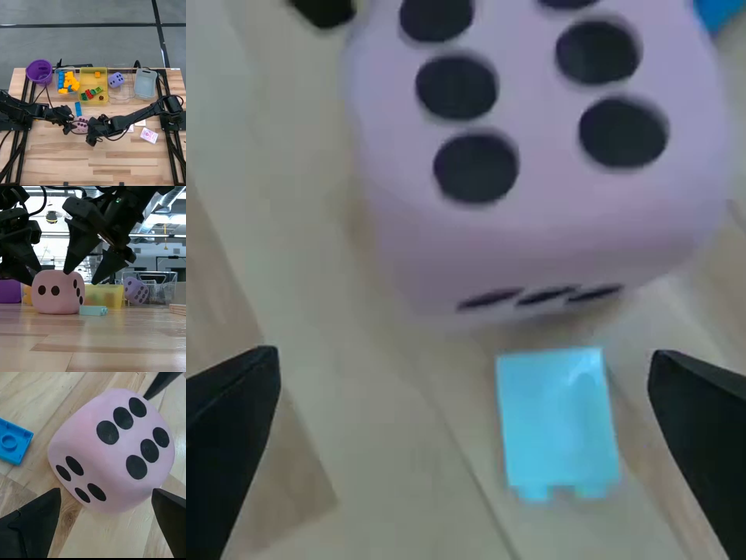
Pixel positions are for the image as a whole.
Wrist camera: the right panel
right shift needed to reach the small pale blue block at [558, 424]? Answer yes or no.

yes

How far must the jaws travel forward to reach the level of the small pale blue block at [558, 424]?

1.1 inches

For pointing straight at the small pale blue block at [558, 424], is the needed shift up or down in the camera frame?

down

